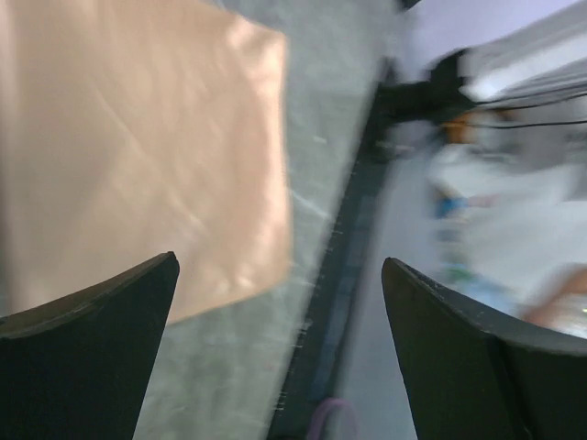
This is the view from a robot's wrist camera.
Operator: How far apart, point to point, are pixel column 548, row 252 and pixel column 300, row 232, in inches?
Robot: Looks like 49.0 inches.
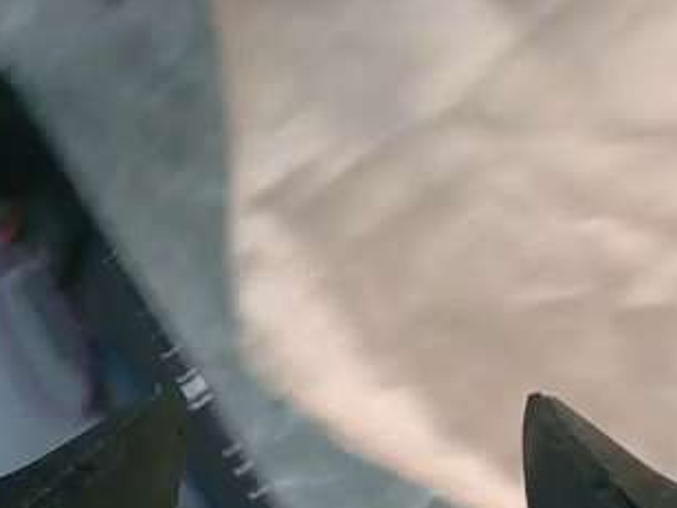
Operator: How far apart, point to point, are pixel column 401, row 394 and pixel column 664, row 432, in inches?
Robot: Looks like 4.2 inches.
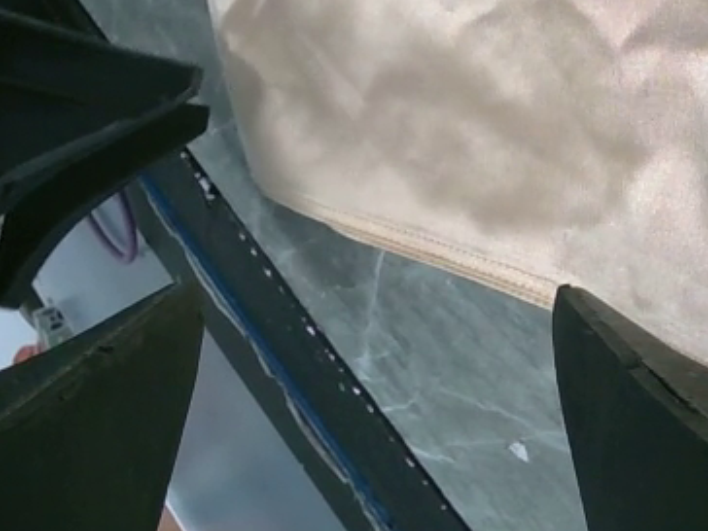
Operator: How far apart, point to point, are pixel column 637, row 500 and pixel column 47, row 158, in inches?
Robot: Looks like 9.5 inches.
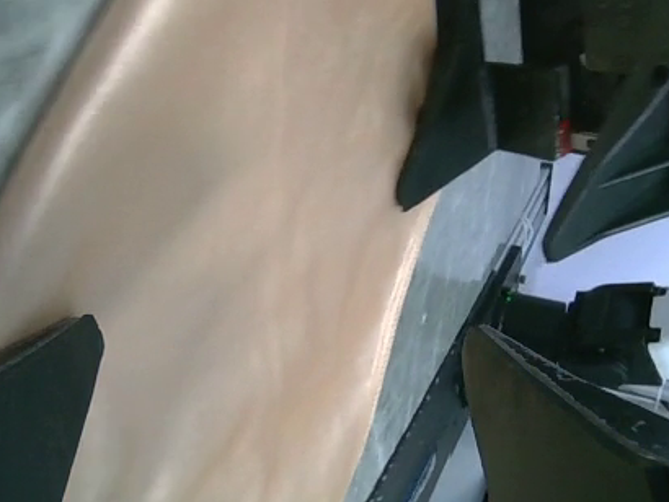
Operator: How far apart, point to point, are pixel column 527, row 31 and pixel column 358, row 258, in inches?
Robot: Looks like 5.9 inches.
